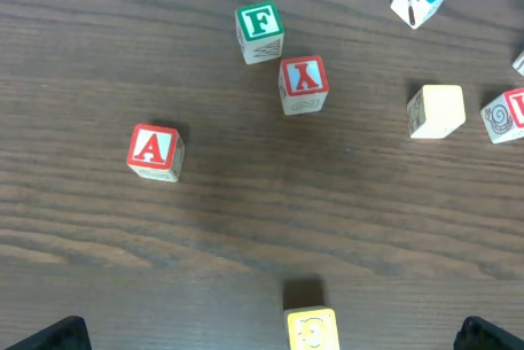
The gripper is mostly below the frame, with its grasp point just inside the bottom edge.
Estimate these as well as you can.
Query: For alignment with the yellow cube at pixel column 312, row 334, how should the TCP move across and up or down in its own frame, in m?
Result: right 0.03 metres, down 0.10 metres
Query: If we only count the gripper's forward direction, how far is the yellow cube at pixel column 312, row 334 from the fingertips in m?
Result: 0.10 metres
